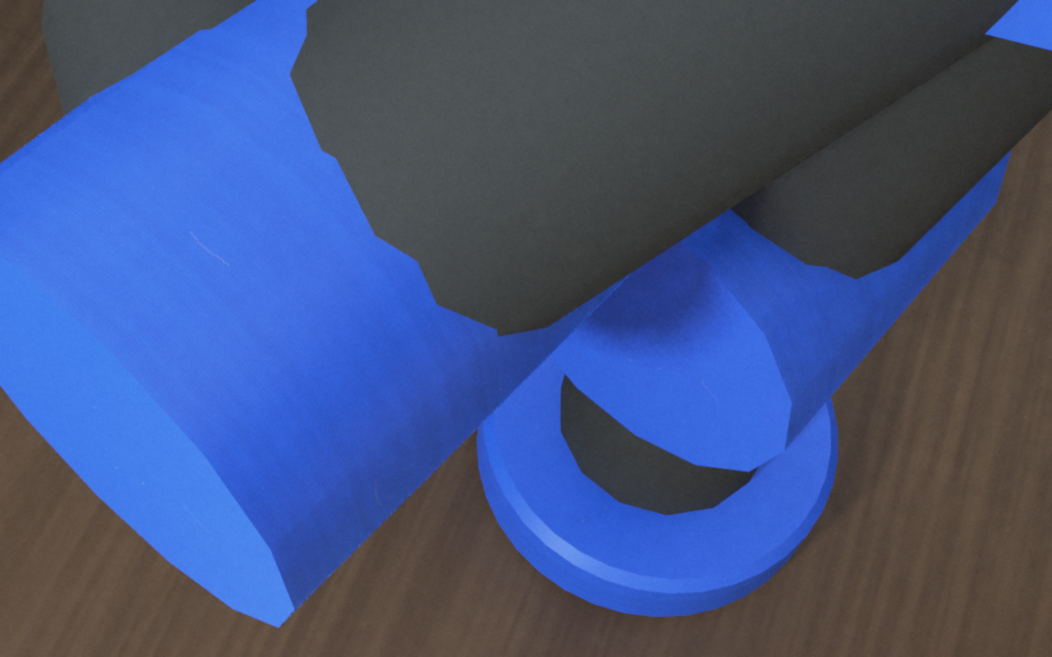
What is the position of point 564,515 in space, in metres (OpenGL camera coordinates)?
(0.014, -0.068, -0.539)

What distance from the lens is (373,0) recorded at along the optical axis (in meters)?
0.269

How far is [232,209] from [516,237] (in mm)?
50

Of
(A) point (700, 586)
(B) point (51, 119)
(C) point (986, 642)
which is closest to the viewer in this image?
(A) point (700, 586)

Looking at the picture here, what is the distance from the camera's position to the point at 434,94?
259mm

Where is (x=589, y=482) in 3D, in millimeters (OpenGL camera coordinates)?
(23, -57, -546)

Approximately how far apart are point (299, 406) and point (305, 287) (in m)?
0.021

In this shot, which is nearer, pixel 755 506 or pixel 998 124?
pixel 998 124

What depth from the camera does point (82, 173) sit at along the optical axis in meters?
0.263

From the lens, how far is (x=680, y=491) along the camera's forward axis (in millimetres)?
524

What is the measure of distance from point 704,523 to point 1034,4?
12.56 inches

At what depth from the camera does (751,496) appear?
55.1 cm

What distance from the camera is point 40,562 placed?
1.790ft

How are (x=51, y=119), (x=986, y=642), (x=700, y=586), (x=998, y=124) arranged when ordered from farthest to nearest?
(x=51, y=119) > (x=986, y=642) > (x=700, y=586) > (x=998, y=124)

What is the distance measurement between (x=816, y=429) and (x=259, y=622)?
22.1 centimetres

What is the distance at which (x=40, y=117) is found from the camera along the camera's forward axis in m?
0.640

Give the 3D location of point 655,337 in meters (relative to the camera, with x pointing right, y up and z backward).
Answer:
(0.036, -0.002, -0.411)

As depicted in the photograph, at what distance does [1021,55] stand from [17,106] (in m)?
0.472

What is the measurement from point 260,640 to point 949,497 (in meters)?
0.278

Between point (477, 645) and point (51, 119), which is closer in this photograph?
point (477, 645)

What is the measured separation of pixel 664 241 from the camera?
0.285 m

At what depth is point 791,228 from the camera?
371 mm

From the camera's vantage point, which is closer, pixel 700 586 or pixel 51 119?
pixel 700 586
